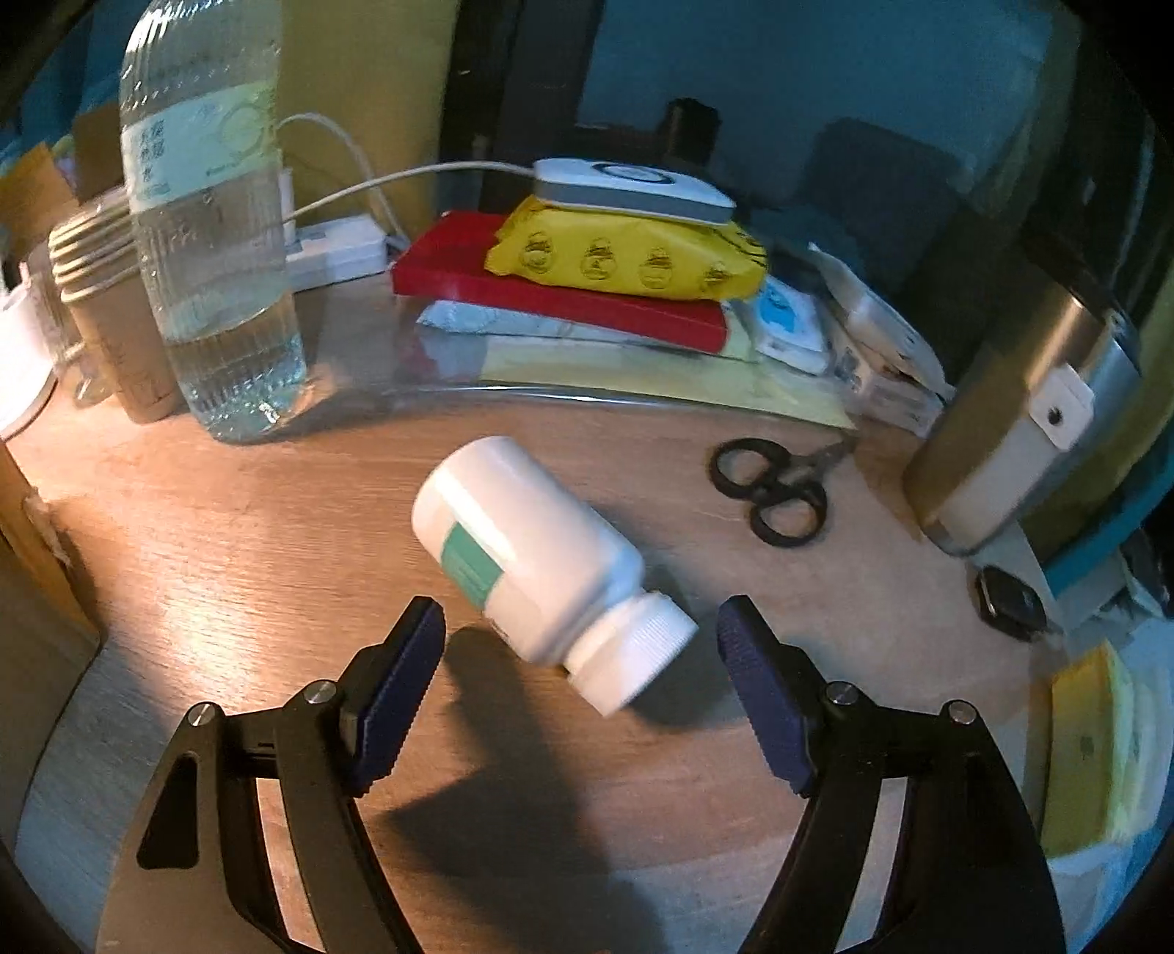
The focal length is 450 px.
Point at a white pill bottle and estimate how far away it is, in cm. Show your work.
Pixel: (548, 571)
Edges: (493, 625), (601, 517)
Apparent size = √((601 − 493)² + (625 − 517)²) = 153 px
Actual size ≈ 3.8 cm
Distance = focal length × actual size ÷ apparent size = 450 × 3.8 ÷ 153 = 11.2 cm
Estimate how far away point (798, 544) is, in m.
0.17
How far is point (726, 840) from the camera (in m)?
0.09
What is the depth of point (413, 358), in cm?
20.8
